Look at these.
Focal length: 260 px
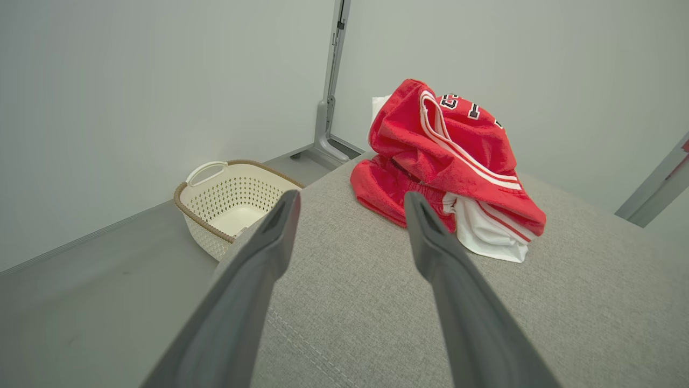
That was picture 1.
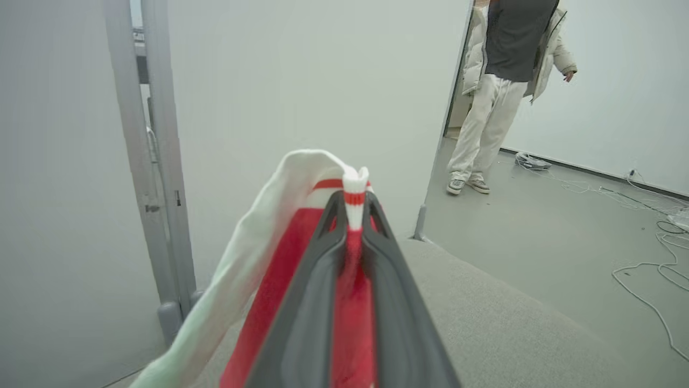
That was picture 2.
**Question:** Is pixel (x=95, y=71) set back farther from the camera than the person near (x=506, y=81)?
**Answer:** no

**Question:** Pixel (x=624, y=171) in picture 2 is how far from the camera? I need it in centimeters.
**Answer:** 270.0 centimetres

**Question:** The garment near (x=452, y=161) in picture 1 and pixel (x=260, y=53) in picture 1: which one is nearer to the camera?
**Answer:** the garment near (x=452, y=161) in picture 1

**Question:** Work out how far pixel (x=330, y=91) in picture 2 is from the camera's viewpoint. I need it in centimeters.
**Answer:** 68.2 centimetres

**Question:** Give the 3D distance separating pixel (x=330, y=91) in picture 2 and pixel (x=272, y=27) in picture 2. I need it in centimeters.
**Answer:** 20.3 centimetres

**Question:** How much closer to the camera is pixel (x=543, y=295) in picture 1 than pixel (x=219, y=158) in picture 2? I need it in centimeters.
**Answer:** 30.3 centimetres

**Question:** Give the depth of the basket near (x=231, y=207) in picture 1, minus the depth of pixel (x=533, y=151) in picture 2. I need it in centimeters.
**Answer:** -249.8 centimetres

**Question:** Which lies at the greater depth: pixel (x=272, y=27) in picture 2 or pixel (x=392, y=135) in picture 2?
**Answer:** pixel (x=392, y=135) in picture 2

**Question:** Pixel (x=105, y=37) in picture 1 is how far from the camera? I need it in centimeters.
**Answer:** 40.8 centimetres

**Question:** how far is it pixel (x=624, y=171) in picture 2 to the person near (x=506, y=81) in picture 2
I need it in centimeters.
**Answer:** 201.8 centimetres

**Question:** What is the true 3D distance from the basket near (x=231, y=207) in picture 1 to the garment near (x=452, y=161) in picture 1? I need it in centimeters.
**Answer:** 64.6 centimetres

